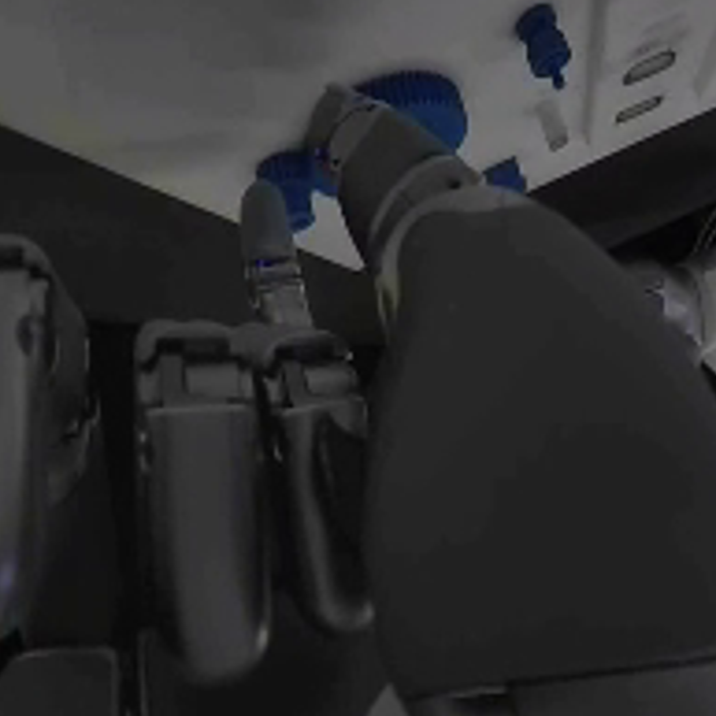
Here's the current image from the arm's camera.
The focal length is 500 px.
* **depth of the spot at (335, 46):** 12.7cm
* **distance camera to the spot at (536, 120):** 20.3cm
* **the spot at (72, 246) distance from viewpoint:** 19.0cm
